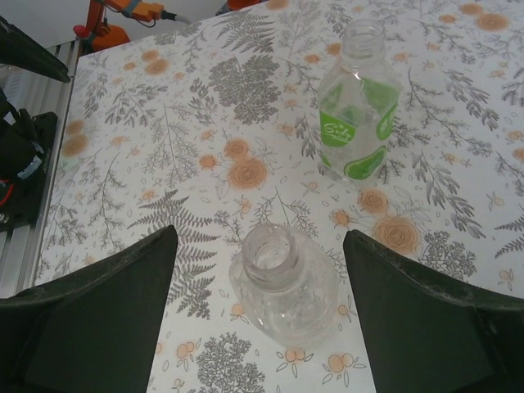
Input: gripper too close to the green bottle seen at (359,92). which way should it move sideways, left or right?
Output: left
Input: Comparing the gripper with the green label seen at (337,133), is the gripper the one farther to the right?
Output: no
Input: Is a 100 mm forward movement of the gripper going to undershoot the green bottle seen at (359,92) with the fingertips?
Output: yes
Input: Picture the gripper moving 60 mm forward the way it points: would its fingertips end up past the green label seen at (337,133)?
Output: no
